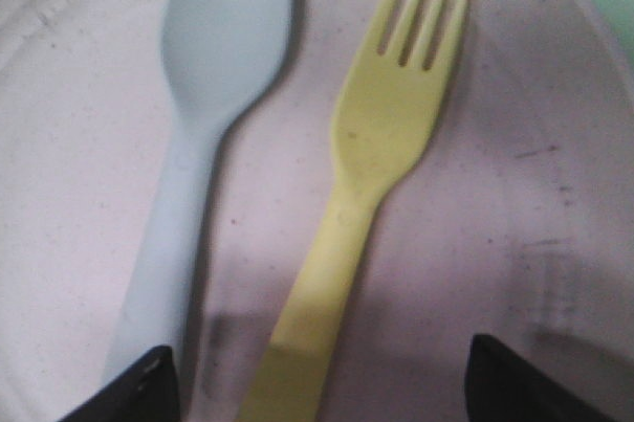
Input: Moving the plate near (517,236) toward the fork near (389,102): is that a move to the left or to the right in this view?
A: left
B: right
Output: A
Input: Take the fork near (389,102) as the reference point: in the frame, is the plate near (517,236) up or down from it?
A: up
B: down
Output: B
